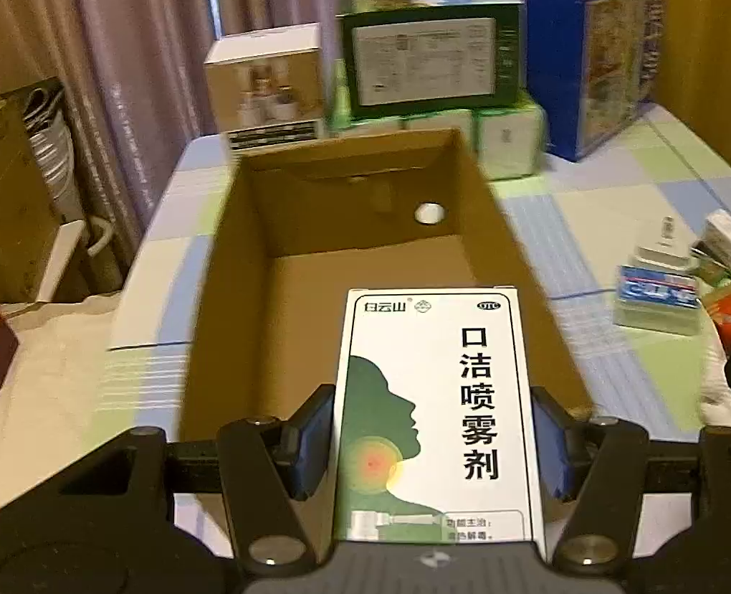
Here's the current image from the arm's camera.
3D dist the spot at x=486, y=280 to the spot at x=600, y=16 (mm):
383
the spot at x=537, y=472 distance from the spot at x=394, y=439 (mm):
38
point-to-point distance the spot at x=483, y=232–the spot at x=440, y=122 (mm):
211
